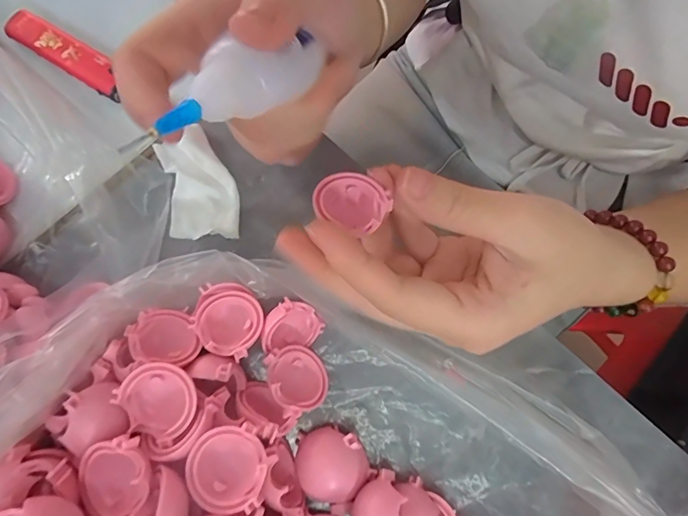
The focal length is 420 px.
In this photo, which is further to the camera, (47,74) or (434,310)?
(47,74)

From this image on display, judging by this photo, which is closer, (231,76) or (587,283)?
(231,76)

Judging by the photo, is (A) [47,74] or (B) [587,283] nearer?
(B) [587,283]

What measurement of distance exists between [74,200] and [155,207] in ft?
0.146

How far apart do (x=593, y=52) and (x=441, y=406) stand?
20.9cm

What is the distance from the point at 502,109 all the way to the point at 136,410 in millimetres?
348

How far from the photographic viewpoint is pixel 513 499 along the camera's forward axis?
19.6 cm

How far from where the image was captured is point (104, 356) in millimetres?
181

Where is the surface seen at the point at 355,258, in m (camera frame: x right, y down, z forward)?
(0.004, 0.000, 0.151)

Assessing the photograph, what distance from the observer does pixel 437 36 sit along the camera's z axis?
42.0 centimetres

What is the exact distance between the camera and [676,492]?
0.199m

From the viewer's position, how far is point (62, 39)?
23.6cm

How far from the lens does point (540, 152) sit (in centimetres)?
35.3

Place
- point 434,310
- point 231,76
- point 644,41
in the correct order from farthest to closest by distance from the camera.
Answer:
1. point 644,41
2. point 434,310
3. point 231,76

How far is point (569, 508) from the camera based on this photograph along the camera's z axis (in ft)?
0.644

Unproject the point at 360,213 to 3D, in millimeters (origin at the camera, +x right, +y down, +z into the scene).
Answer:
(7, -19, 177)

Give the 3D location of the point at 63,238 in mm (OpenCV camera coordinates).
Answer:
(-144, -10, 217)

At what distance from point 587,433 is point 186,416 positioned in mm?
168

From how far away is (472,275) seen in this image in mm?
194

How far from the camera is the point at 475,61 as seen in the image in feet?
1.227

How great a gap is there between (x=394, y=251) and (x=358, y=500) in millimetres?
108

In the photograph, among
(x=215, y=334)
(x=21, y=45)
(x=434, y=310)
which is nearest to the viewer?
(x=434, y=310)

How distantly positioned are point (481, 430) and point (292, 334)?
10.2 centimetres
